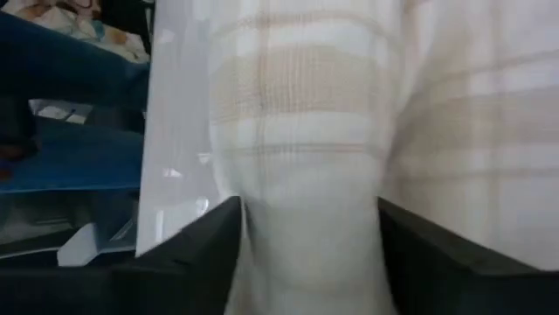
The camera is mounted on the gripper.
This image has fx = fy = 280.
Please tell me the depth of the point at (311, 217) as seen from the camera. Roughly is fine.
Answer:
9 cm
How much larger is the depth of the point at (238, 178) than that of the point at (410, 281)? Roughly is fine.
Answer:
3 cm
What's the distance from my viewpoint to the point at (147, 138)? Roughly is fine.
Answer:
27 cm
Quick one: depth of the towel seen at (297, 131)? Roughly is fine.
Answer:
9 cm
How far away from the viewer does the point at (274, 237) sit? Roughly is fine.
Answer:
10 cm
